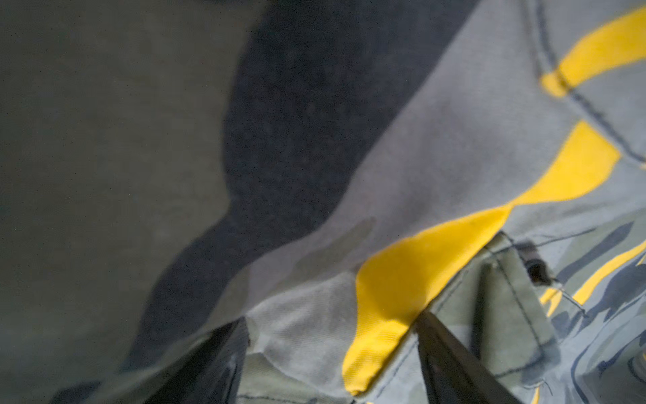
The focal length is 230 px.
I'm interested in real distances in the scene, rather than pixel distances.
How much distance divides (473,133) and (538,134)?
22 millimetres

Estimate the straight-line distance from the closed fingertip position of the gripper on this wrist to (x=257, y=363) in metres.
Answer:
0.040

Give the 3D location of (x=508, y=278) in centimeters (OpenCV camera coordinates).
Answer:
(8.4, 3.4, 10.4)

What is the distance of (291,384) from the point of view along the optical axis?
11.6 centimetres

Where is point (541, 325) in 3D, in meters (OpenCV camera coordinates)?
(0.099, 0.054, 0.104)

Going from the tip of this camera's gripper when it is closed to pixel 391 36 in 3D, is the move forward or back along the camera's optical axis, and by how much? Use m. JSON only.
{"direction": "back", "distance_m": 0.043}

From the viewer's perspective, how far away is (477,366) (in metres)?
0.066

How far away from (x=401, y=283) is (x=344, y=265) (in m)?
0.028

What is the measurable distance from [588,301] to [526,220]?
180mm

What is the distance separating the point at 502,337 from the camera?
10.6cm

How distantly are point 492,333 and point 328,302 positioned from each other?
0.082 m

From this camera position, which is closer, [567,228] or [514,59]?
[514,59]

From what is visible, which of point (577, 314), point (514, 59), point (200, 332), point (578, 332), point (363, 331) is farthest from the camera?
point (578, 332)

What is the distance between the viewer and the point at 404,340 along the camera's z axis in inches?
4.17

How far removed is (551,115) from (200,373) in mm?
122

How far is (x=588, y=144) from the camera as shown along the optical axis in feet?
0.257

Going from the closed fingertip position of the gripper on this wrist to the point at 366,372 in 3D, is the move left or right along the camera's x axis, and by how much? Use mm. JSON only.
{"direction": "right", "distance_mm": 20}

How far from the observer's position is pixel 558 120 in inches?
2.64

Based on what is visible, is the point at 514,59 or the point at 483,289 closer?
the point at 514,59

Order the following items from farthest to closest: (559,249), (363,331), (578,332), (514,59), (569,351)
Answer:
(569,351), (578,332), (559,249), (363,331), (514,59)

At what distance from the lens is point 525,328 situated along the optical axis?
4.12 inches

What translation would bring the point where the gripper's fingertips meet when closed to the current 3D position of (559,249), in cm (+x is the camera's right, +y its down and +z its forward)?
(13.5, -2.4, 3.6)

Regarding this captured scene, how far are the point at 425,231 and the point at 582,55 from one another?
6.2 cm

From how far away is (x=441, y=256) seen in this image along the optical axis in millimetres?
93

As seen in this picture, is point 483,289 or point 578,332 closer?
point 483,289

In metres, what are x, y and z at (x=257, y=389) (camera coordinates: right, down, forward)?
(-0.034, 0.086, 0.110)

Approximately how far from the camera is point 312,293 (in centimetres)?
9.0
